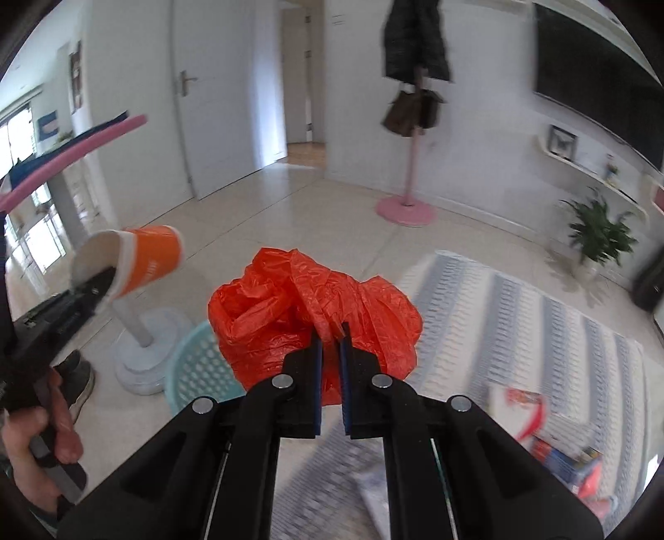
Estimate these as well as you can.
**Tell me how far into the scene point (x=498, y=222) sits, measured from the camera.**
Around 1.38 m

**Identify the one closer to the camera: point (x=277, y=125) or point (x=331, y=245).**
Point (x=331, y=245)

**Let me check the distance from point (x=501, y=153) to point (x=498, y=222).**
Around 0.45 m

**Find the distance between point (x=384, y=193) and the camera.**
Around 1.71 m

**Find the real distance, not the image one, between point (x=242, y=150) and point (x=471, y=209).**
Around 1.86 m

**distance from camera to point (x=471, y=209)?**
Around 1.44 m

**Can you estimate how far point (x=331, y=245) is from point (x=277, y=125)?**
Around 1.77 m

